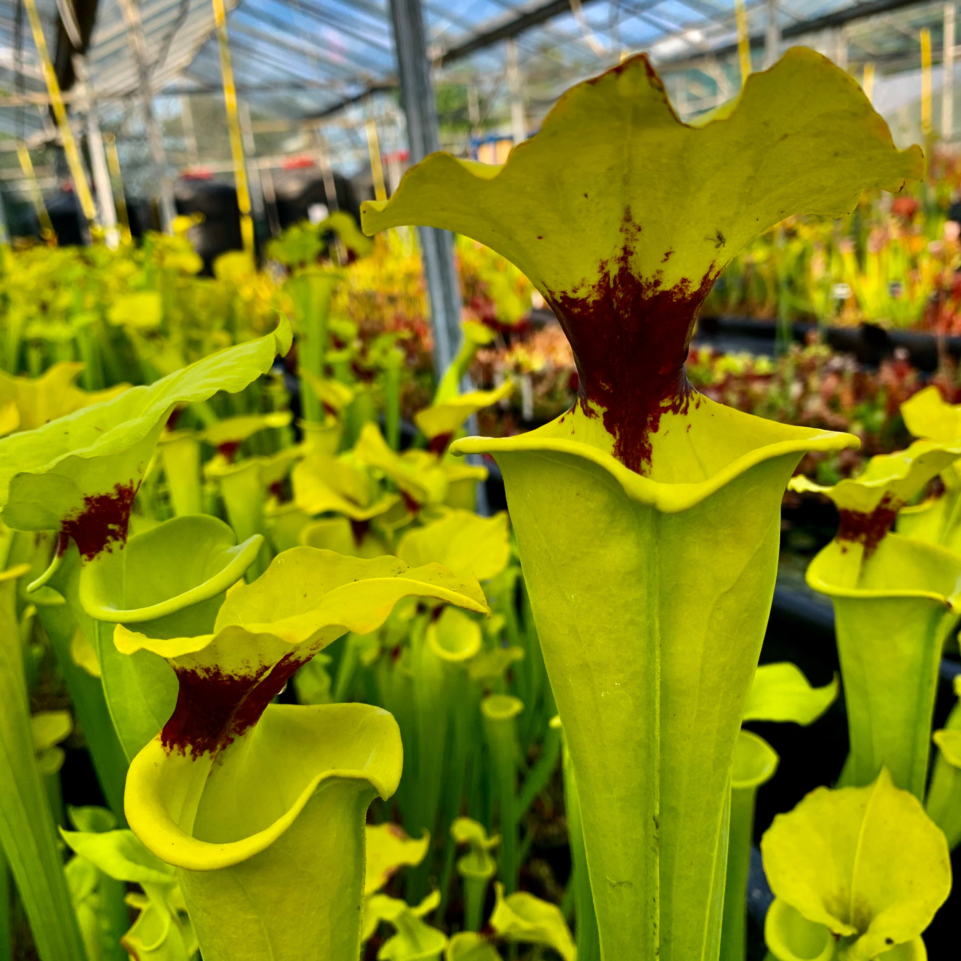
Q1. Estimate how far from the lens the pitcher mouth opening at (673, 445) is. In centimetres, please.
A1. Approx. 22.9 centimetres.

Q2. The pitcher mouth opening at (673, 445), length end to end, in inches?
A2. Approx. 3.1 inches.

